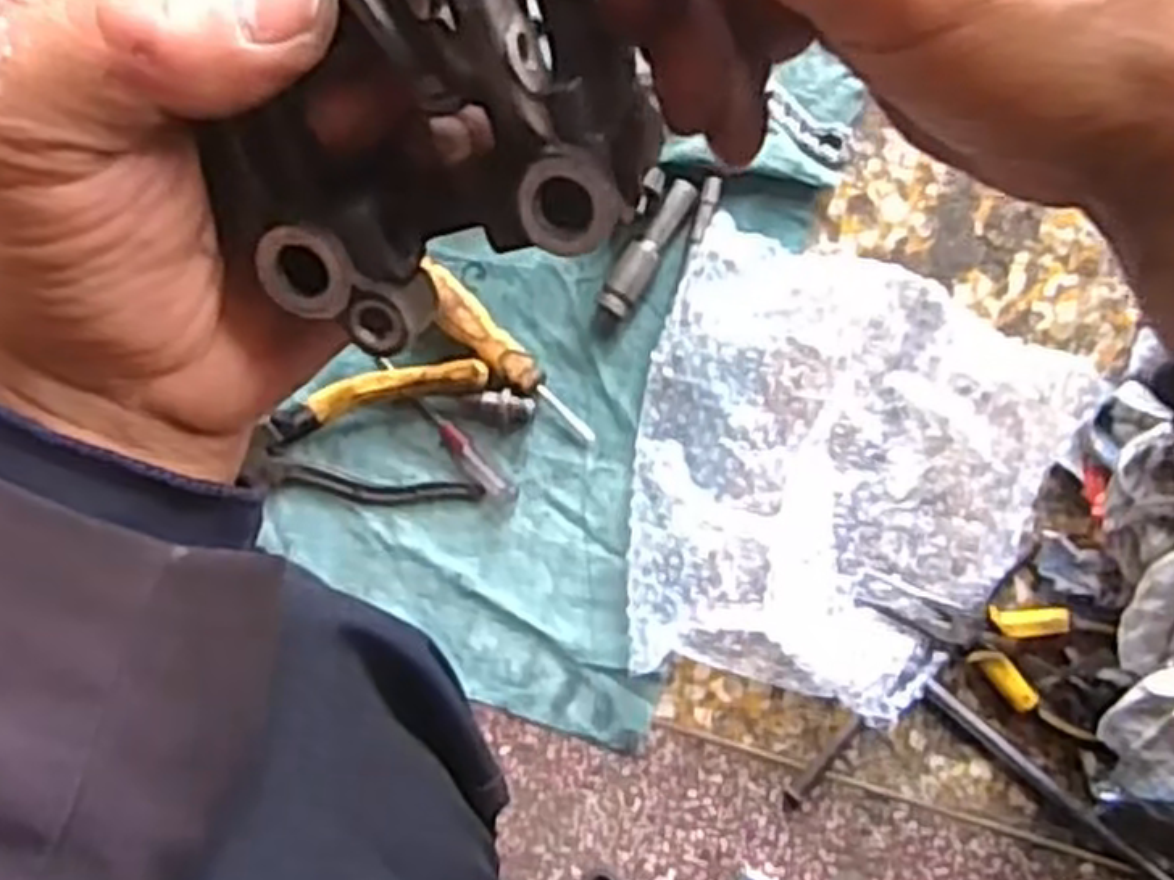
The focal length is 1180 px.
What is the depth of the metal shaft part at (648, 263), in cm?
64.1
